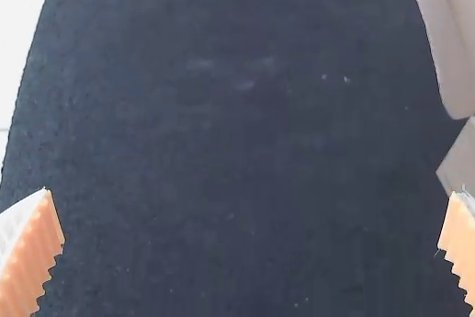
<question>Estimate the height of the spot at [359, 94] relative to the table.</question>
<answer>It's 0.0 cm up.</answer>
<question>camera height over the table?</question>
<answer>It's 35.2 cm up.</answer>
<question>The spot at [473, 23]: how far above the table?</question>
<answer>It's 12.0 cm up.</answer>
